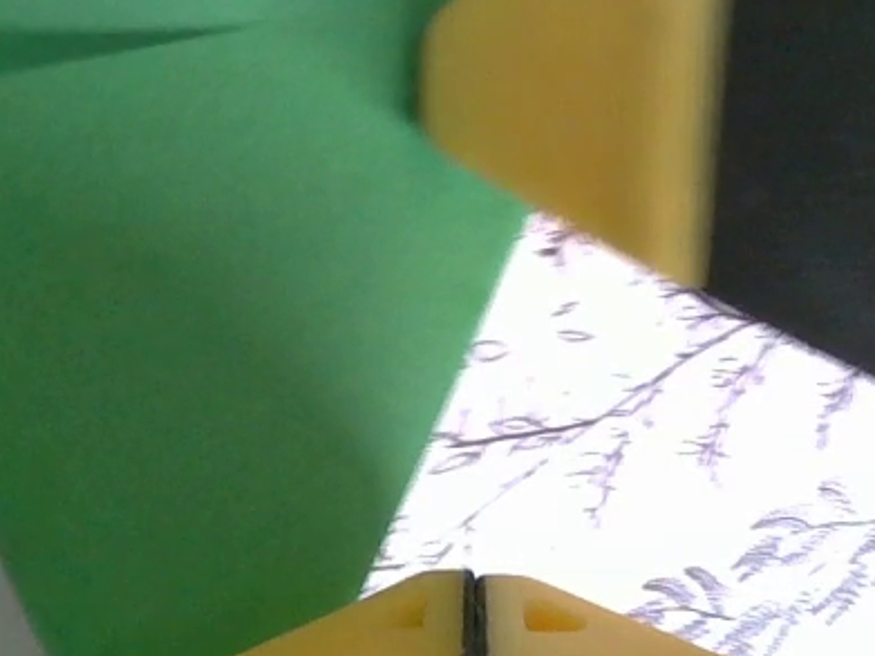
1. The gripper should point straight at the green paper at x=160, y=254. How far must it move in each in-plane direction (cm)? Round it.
left: 3cm, up: 4cm
